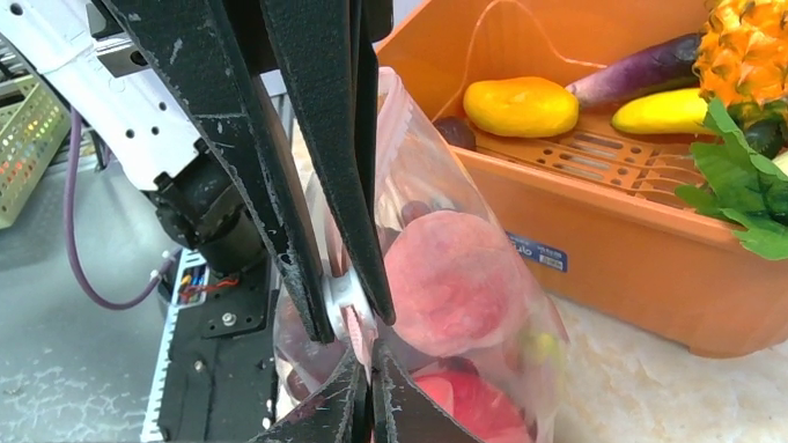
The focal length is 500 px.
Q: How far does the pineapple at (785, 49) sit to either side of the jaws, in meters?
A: Best guess: 0.251 m to the right.
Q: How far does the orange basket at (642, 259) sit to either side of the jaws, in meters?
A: Best guess: 0.164 m to the right.
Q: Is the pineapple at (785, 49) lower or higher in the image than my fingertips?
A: The pineapple at (785, 49) is higher in the image.
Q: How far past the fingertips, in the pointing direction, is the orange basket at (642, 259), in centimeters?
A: 12.9 cm in the pointing direction.
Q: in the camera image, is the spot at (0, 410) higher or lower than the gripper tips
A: In the camera image, the spot at (0, 410) appears lower than the gripper tips.
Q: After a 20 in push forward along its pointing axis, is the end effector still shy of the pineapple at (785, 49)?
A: No
